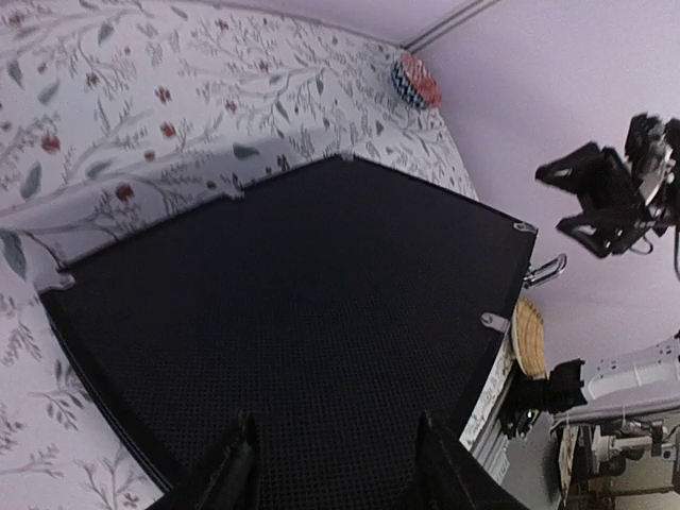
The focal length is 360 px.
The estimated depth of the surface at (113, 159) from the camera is 0.244 metres.
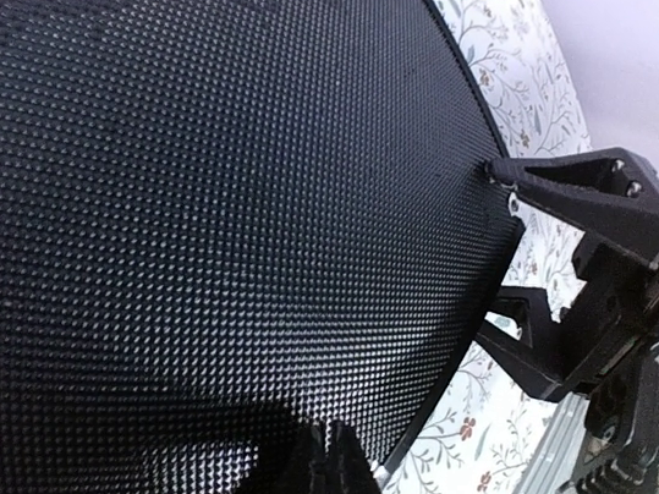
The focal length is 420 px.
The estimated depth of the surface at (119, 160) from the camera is 0.074 metres.
